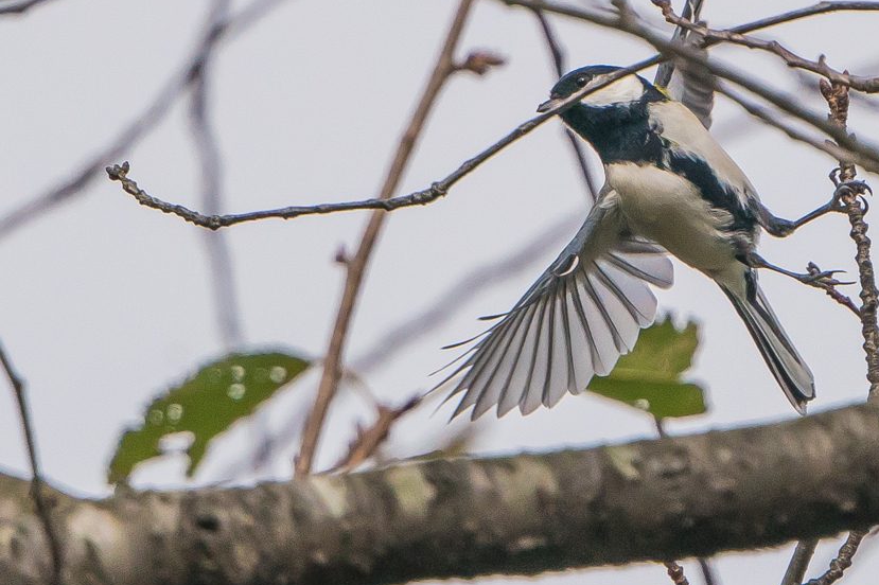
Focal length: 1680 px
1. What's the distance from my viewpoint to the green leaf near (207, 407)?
Maybe 53.8 cm.
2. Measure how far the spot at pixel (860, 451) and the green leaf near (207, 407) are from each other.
The distance is about 22.3 cm.
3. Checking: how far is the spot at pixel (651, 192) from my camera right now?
The camera is 70.2 cm from the spot at pixel (651, 192).
